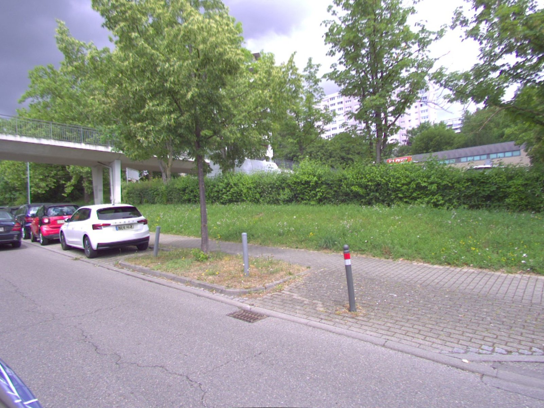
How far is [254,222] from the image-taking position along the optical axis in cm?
1202

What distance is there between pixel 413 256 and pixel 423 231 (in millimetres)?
1349

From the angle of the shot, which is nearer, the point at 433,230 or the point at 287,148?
the point at 433,230

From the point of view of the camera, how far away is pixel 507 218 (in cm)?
835

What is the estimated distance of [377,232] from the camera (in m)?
8.93

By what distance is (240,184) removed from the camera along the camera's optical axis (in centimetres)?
1576

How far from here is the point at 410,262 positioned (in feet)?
23.3

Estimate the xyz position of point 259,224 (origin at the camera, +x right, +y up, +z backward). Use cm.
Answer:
(-44, -69, -1164)

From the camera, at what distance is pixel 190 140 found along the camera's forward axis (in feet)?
24.6

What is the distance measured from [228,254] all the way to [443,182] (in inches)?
268

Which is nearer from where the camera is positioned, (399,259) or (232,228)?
(399,259)

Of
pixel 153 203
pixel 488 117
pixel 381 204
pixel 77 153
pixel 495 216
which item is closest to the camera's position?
pixel 488 117

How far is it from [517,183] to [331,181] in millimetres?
5755

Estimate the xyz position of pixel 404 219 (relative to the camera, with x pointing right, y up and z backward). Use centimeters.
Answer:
(377, -42, -965)

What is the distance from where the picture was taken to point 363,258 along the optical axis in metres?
7.74

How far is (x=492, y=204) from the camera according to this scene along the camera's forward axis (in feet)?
32.1

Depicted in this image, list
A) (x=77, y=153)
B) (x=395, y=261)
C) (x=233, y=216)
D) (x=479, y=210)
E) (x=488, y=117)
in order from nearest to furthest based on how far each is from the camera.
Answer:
(x=395, y=261)
(x=488, y=117)
(x=479, y=210)
(x=233, y=216)
(x=77, y=153)

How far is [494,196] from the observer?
968cm

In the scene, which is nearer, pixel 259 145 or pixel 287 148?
pixel 259 145

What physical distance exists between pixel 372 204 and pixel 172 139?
7.71 meters

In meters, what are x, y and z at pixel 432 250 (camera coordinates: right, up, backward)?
(3.46, -0.96, -7.29)

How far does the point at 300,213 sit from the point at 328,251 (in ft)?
11.8

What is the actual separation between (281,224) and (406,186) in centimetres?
416
